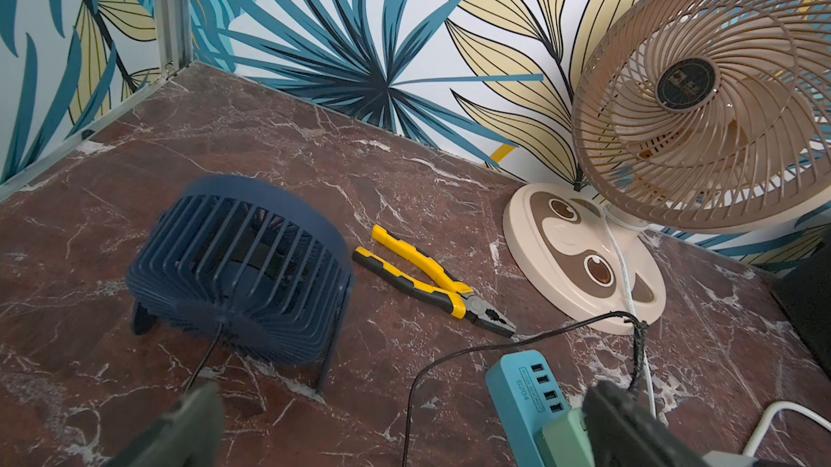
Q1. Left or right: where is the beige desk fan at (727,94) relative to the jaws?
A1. Right, no doubt.

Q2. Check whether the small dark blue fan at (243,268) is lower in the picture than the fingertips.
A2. No.

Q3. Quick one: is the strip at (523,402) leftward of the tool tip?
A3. no

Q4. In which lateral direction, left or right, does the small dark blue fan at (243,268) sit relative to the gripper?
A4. I'd say left.

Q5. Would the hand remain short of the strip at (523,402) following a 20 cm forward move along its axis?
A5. no

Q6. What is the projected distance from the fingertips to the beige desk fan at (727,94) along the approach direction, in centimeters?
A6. It's 26.0 cm.

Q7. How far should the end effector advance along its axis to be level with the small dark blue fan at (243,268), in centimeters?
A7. Roughly 9.9 cm ahead of the tips.

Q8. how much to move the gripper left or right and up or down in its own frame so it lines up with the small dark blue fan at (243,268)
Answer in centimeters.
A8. You'd move 8.5 cm to the left and 4.2 cm down.

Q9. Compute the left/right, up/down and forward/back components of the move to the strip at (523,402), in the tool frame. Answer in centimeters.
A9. Measured from the fingertips in the gripper's own frame, the strip at (523,402) lies 10.0 cm to the right, 20.3 cm down and 13.8 cm forward.

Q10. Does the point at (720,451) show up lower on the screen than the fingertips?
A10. Yes.

